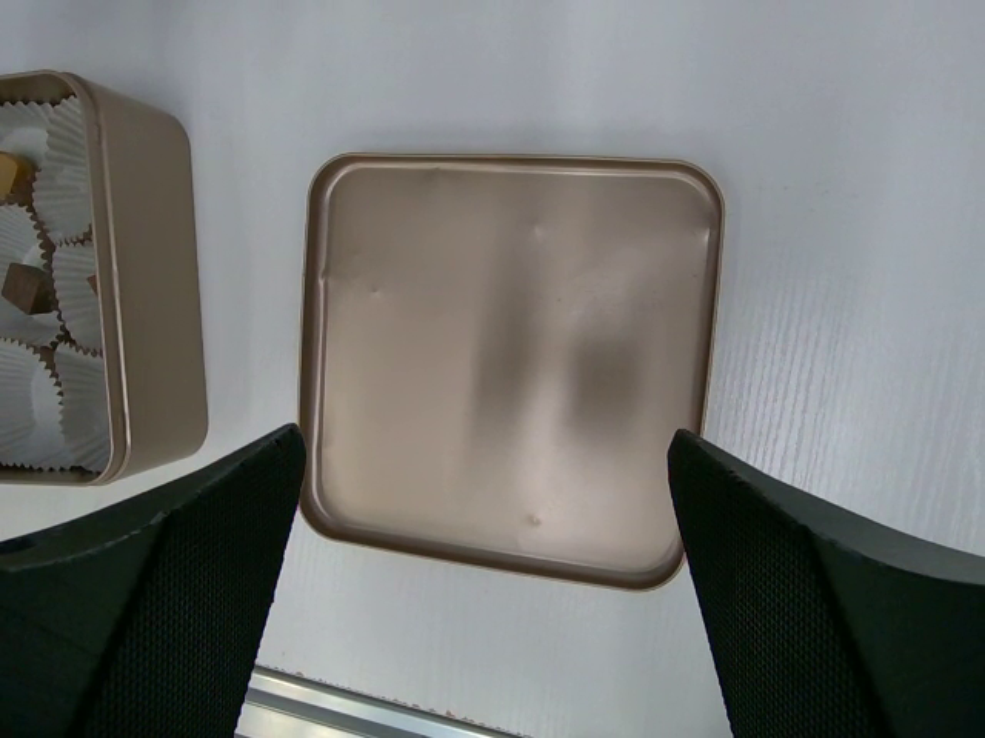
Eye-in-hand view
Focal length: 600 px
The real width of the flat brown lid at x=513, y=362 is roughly 19.0 centimeters.
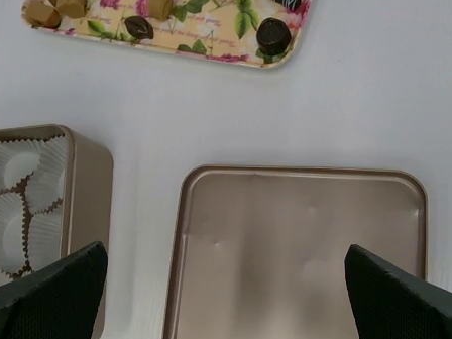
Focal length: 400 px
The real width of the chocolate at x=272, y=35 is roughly 2.9 centimeters.
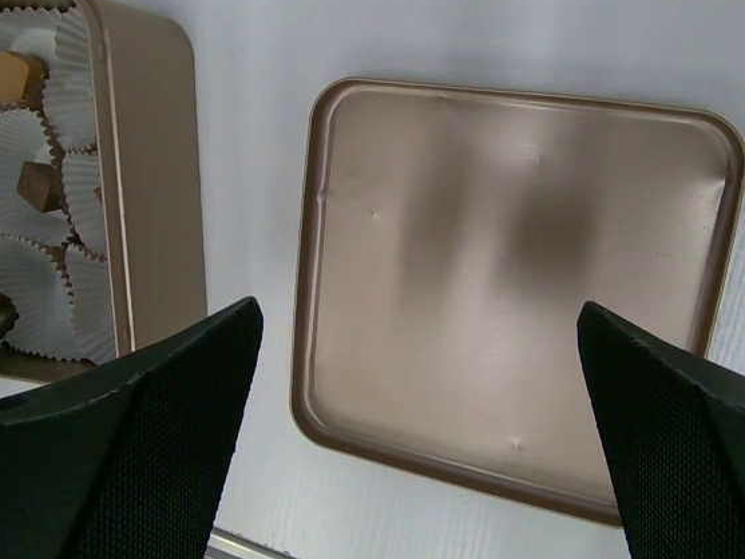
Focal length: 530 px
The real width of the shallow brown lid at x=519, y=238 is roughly 19.1 centimeters.
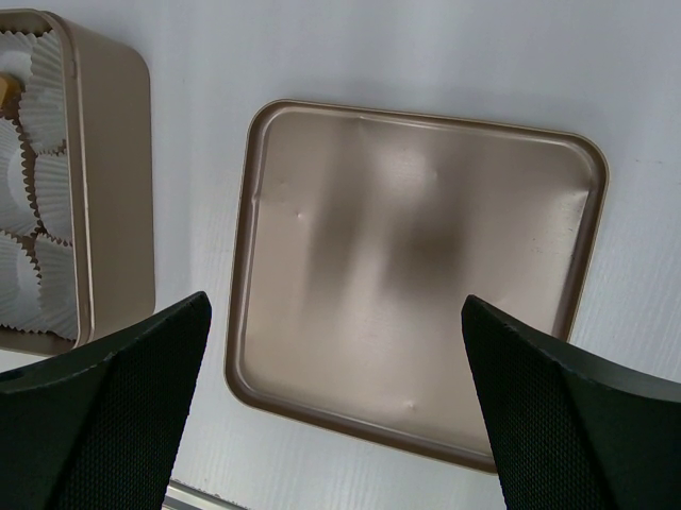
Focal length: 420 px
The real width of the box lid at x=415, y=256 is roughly 19.1 centimeters.
